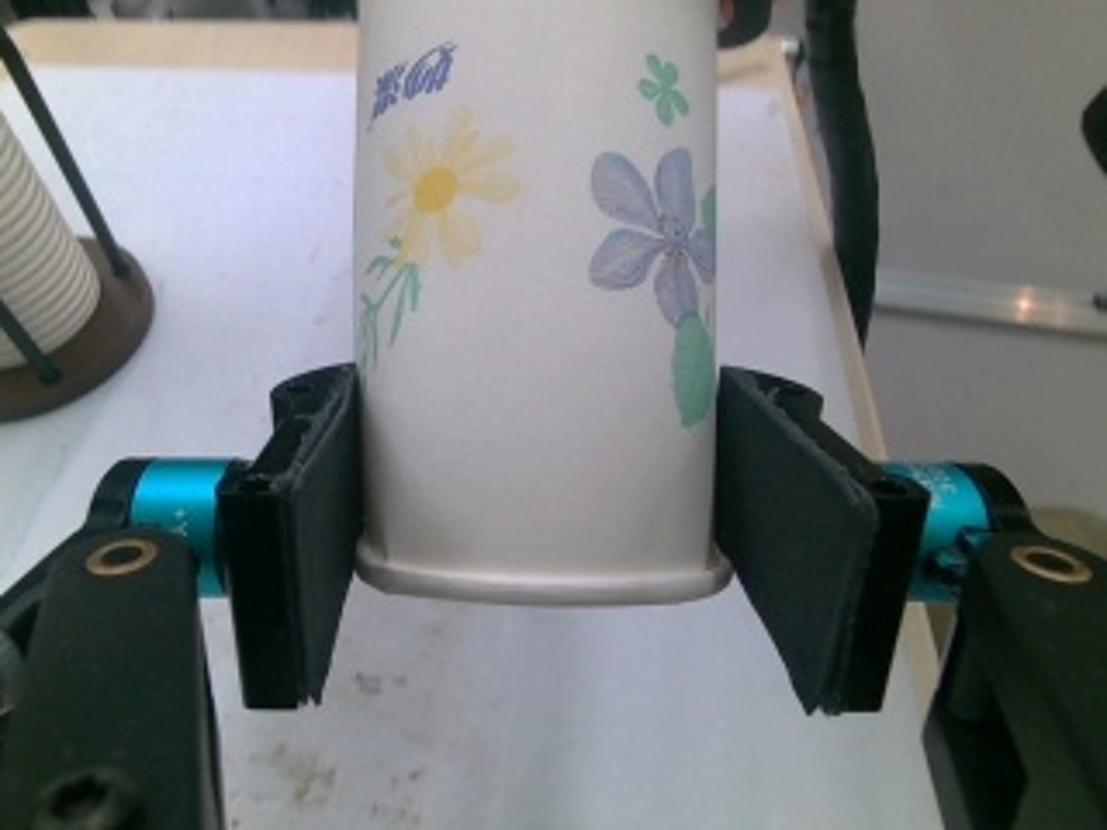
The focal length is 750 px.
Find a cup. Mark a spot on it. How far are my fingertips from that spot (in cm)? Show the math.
Where the fingertips would meet: pixel (535, 464), depth ≈ 11.4 cm
Cup: pixel (534, 295), depth ≈ 9.3 cm
Forward = object depth - fingertip depth = 9.3 - 11.4 = -2.1 cm
Right of the fingertips ≈ -0.2 cm
Down from the fingertips ≈ -2.2 cm
Total distance = sqrt(forward^2 + right^2 + down^2) = sqrt((-2.1)^2 + (-0.2)^2 + (-2.2)^2) = 3.0 cm
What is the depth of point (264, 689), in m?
0.081
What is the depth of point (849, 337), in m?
0.313
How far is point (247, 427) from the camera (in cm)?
29.7
